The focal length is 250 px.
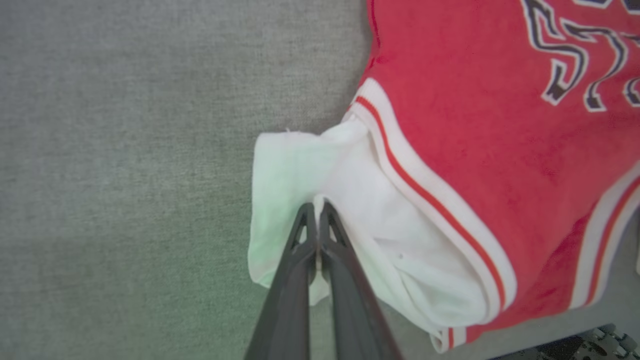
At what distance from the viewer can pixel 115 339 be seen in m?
0.116

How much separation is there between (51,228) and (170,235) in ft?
0.171

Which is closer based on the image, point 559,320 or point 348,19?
point 348,19

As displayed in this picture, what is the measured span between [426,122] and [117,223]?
0.155m

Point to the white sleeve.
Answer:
[294,165]

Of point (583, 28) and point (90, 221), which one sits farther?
point (583, 28)

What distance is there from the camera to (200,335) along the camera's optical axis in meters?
0.126

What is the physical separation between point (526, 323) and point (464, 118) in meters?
0.150

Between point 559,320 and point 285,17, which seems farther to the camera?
point 559,320

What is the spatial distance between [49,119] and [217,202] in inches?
3.25

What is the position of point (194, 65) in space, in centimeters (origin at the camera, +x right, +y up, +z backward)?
(-5.8, 5.1, -11.4)

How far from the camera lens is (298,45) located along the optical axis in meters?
0.122

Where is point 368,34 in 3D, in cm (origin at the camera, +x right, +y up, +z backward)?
(2.6, 7.3, -12.8)

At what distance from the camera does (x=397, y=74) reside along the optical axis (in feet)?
0.386

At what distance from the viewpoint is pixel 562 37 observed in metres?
0.139

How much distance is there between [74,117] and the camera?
0.106m

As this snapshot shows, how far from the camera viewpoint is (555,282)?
147 mm

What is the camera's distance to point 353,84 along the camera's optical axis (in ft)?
0.423
